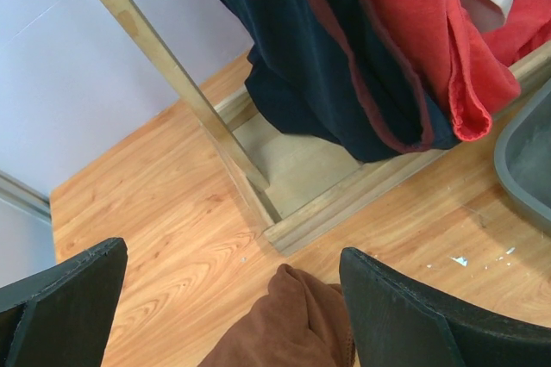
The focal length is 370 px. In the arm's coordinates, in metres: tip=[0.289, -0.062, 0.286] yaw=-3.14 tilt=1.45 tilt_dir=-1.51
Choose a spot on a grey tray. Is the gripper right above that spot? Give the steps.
Grey tray: pixel (532, 155)
Spot straight below the gripper: (361, 361)
Offset right in the picture ≈ 0.195 m
Offset up in the picture ≈ 0.177 m
Picture right, in the arm's axes = (cos(yaw), sin(yaw)) = (cos(-3.14), sin(-3.14)) = (-1.000, -0.002)
Picture up, in the arm's axes = (-sin(yaw), cos(yaw)) = (0.002, -1.000)
Move = offset right * picture right + offset up * picture up = 0.195 * (-1.000, -0.002) + 0.177 * (0.002, -1.000) = (-0.195, -0.177) m
Target = tip + move = (0.289, -0.062) + (-0.195, -0.177) = (0.094, -0.239) m
Length of the move = sqrt((-0.195)^2 + (-0.177)^2) = 0.263 m
Lined up (within 0.02 m)? 0.263 >= 0.02, so no
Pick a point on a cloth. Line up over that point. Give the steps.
Cloth: pixel (278, 363)
Spot straight below the gripper: (361, 361)
Offset right in the picture ≈ -0.063 m
Offset up in the picture ≈ -0.007 m
Picture right, in the arm's axes = (cos(yaw), sin(yaw)) = (cos(-3.14), sin(-3.14)) = (-1.000, -0.002)
Picture up, in the arm's axes = (-sin(yaw), cos(yaw)) = (0.002, -1.000)
Move = offset right * picture right + offset up * picture up = -0.063 * (-1.000, -0.002) + (-0.007) * (0.002, -1.000) = (0.063, 0.007) m
Target = tip + move = (0.289, -0.062) + (0.063, 0.007) = (0.352, -0.055) m
Length of the move = sqrt(0.063^2 + 0.007^2) = 0.063 m
Lined up before the move (within 0.02 m)? 0.063 >= 0.02, so no
